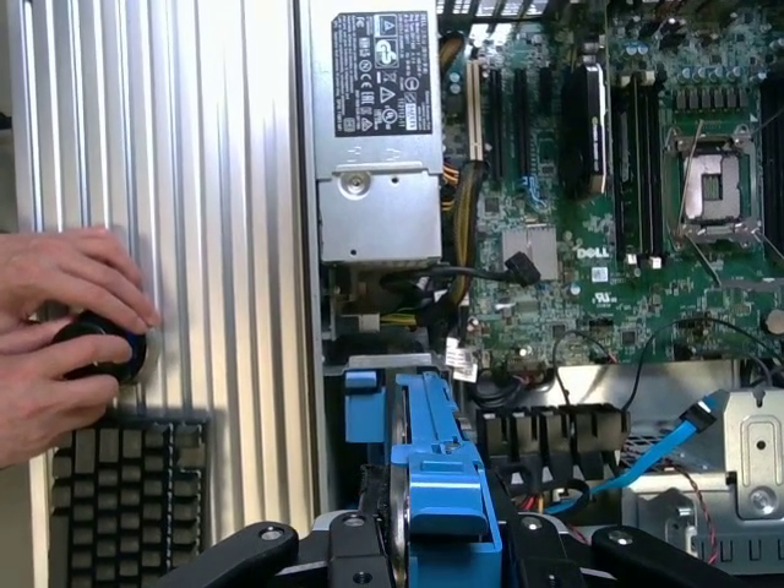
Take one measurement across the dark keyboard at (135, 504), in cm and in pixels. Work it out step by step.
True size ≈ 12.1 cm
Edge pixels: (52, 502), (205, 506)
Size in pixels = √((205 − 52)² + (506 − 502)²) = 153 px
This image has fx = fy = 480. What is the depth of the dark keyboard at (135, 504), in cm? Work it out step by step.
Depth = focal length × true size / size in pixels = 480 × 12.1 / 153 = 38.0 cm
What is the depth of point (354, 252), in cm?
25.1
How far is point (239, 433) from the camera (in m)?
0.420
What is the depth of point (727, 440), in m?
0.319
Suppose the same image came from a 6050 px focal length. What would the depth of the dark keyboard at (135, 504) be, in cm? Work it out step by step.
Depth = focal length × true size / size in pixels = 6050 × 12.1 / 153 = 478.5 cm
